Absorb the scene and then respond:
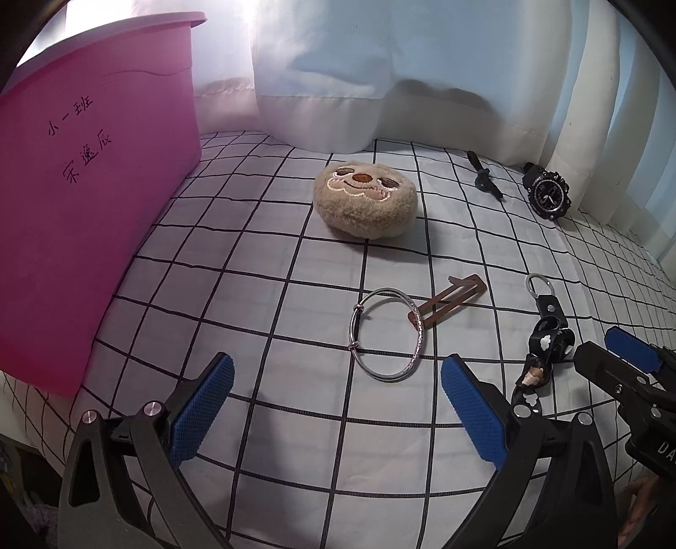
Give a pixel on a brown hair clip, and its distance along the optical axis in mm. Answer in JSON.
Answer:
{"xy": [454, 301], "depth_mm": 156}

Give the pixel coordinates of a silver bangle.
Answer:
[387,336]

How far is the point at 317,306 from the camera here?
0.15 m

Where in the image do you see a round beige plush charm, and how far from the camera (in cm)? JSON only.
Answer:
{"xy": [366, 202], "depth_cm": 15.4}

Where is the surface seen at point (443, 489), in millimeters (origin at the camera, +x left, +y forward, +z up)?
(-53, 92, -105)

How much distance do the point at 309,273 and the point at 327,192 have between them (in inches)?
2.14

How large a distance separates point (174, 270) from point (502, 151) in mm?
410

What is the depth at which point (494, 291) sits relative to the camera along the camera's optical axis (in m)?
0.16

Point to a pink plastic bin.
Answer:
[84, 202]

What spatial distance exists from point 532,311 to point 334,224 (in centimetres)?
16.1

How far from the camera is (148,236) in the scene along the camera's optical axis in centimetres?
18.4

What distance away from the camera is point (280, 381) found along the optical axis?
0.415 ft

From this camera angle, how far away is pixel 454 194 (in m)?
0.23

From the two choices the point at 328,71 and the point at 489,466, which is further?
the point at 328,71

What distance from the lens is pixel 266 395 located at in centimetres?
12.2

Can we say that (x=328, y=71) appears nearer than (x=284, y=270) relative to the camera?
No

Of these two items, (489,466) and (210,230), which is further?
(210,230)

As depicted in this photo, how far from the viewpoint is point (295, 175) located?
0.23 meters

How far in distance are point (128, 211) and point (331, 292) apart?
0.567ft

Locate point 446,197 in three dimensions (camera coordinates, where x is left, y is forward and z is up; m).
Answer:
(-0.103, 0.222, 0.081)

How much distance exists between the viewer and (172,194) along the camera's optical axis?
0.21 metres
